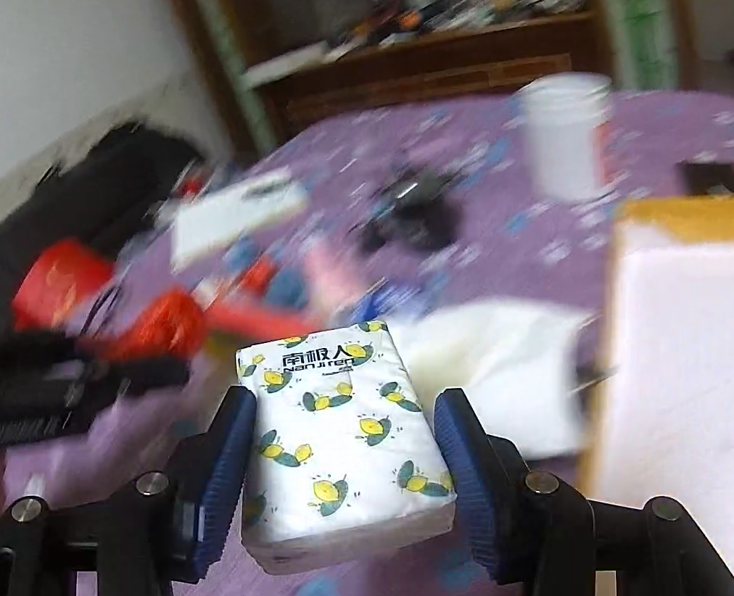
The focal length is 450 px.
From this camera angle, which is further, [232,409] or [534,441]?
[534,441]

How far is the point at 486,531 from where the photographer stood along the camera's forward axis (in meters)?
0.08

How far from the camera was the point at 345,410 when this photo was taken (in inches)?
4.82

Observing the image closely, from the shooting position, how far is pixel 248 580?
195 mm

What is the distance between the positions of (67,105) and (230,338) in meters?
1.64

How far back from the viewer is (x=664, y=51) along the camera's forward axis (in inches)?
38.08

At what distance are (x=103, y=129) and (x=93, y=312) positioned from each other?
1.38 meters

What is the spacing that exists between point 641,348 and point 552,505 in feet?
0.70

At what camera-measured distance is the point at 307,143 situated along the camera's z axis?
793 mm

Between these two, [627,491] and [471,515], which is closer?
[471,515]

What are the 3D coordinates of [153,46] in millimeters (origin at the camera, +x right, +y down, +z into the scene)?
(-924, -1102, 1563)

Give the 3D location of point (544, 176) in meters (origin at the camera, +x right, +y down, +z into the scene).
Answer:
(0.175, -0.117, 0.402)

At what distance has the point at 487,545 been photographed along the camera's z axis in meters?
0.07

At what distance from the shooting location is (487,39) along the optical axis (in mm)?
1064

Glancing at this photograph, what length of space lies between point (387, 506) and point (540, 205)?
373 millimetres

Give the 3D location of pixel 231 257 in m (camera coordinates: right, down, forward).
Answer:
(-0.161, -0.047, 0.513)

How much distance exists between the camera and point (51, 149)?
127.4 cm

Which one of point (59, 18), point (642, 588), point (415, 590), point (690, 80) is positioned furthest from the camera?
point (59, 18)

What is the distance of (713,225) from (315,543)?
1.121ft

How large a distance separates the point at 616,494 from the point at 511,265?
205mm

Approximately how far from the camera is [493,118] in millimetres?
612

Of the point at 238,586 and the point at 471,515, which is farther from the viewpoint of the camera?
the point at 238,586

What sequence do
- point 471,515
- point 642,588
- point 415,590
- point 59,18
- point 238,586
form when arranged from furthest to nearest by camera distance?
1. point 59,18
2. point 238,586
3. point 415,590
4. point 471,515
5. point 642,588
